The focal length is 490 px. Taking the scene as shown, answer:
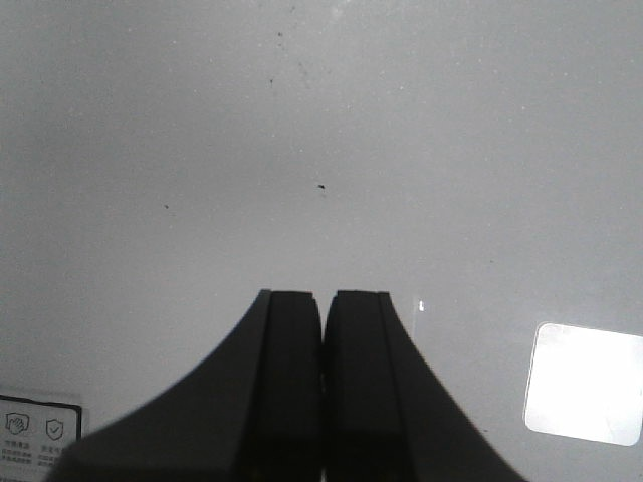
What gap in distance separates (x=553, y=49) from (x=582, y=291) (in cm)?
10.3

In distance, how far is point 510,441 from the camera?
8.56 inches

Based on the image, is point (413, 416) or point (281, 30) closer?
point (413, 416)

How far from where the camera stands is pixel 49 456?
243 millimetres

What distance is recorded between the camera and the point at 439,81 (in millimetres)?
215

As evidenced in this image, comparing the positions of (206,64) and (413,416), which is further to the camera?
(206,64)

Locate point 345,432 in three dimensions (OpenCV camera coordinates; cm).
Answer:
(0.3, 3.0, 6.9)

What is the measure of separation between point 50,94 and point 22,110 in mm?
16

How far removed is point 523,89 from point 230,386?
0.611ft

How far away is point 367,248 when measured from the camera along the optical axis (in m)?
0.221

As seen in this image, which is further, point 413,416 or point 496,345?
point 496,345

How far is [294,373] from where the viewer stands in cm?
8.3

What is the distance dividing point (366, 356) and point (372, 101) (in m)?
0.153

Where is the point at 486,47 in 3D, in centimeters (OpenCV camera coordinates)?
(7.0, -7.3, 21.2)

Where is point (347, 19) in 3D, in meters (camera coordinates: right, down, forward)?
(0.011, -0.088, 0.219)

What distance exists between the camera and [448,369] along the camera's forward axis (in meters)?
0.219

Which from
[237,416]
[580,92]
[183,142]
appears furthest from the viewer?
[183,142]

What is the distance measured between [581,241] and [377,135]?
0.098 m

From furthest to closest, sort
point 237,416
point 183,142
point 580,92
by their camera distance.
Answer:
point 183,142, point 580,92, point 237,416

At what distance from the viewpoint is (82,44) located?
234 millimetres

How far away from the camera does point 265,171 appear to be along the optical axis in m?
0.226

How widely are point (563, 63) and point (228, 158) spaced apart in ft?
0.493

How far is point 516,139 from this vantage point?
212mm
